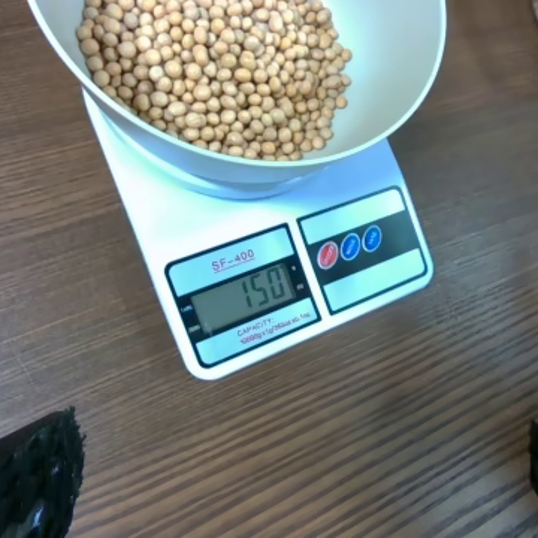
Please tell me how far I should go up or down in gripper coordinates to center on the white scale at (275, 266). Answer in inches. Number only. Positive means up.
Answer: -1.5
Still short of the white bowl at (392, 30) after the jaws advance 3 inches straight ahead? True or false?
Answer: True.
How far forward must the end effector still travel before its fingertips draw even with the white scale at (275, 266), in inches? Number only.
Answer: 6.3
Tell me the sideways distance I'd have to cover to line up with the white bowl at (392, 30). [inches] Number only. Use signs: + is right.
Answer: +1.4
